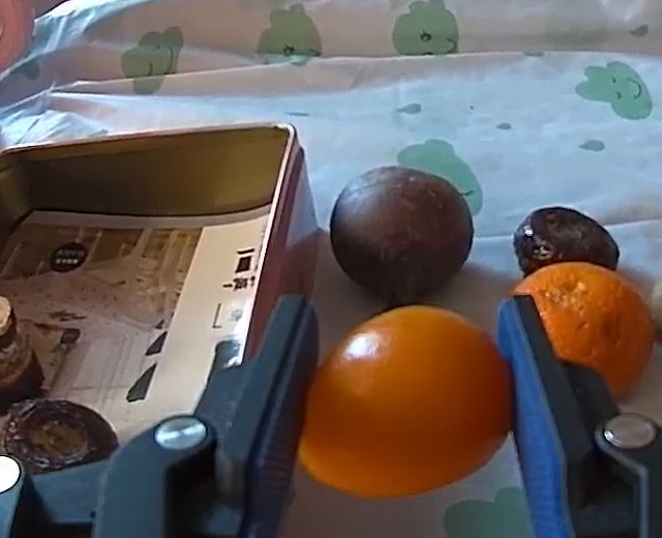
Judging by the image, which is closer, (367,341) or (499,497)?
(367,341)

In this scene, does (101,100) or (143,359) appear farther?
(101,100)

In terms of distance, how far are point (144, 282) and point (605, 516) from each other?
0.21m

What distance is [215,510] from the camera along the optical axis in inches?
3.03

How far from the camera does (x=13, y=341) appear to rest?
7.77 inches

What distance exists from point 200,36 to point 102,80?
0.249ft

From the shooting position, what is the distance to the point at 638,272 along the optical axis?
217 millimetres

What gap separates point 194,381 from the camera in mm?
208

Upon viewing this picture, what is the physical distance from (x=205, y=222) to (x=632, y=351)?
0.614ft

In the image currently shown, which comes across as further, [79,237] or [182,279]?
[79,237]

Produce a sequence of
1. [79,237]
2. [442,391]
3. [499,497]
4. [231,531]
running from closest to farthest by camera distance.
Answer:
[231,531] < [442,391] < [499,497] < [79,237]

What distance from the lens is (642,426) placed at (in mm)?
79

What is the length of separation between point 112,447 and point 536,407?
0.414 ft

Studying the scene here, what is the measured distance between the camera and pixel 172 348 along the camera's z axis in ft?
0.73

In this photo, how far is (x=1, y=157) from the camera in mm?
263

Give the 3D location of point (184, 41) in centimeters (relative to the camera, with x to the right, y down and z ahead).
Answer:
(-10.5, -15.4, 41.4)

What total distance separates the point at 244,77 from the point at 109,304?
0.657 feet

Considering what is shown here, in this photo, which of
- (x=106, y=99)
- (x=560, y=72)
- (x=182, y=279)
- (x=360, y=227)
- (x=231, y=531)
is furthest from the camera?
(x=106, y=99)

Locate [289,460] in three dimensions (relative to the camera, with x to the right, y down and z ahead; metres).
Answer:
(-0.007, 0.030, 0.096)

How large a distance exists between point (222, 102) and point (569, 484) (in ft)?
1.11

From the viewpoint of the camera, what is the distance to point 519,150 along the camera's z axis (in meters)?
0.29

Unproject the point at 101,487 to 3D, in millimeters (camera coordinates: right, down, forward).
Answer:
(-30, 29, 75)

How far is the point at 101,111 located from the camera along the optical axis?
1.255 feet
